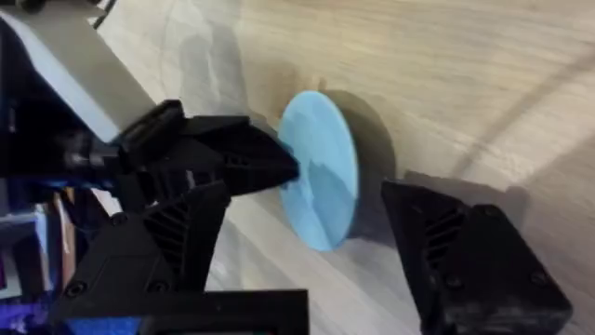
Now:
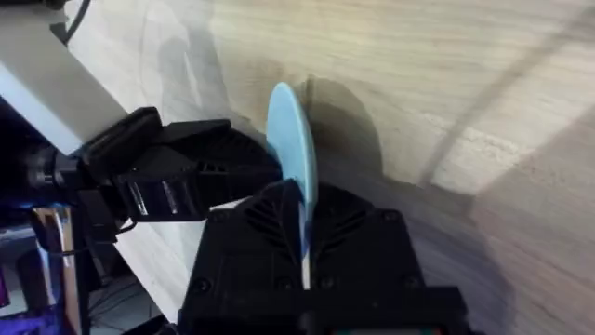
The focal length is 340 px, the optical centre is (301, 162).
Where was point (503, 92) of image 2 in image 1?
[490, 103]
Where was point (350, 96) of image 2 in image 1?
[358, 99]
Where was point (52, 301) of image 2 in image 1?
[48, 287]
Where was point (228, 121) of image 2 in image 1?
[247, 118]
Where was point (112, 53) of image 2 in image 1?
[132, 47]
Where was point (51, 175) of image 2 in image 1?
[87, 158]
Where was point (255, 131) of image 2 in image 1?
[270, 128]
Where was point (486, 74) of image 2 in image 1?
[477, 87]
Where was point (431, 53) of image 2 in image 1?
[431, 66]
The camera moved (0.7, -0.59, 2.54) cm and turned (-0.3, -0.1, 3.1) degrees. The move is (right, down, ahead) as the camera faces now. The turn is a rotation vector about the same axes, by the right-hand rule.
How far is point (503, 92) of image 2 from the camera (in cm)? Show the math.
In image 1: (490, 103)
Lens distortion: small
With the camera's turn undone = (490, 103) rotated by (0.3, 0.1, -3.1) degrees = (487, 91)
Disparity in x = 487 − 503 = -16 px
Pixels from centre = 487 − 301 = 186 px
Depth = (focal length × move right − pixels from centre × move ahead) ÷ disparity = (340 × 0.7 − 186 × 2.54) ÷ (-16) = (238 − 472.44) ÷ (-16) = -234.44 ÷ (-16) = 14.7 cm
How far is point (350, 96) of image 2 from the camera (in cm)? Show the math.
In image 1: (358, 99)
Lens distortion: small
With the camera's turn undone = (358, 99) rotated by (0.3, 0.1, -3.1) degrees = (355, 94)
Disparity in x = 355 − 350 = 5 px, too small to triangulate
Depth ≈ 21.1 cm
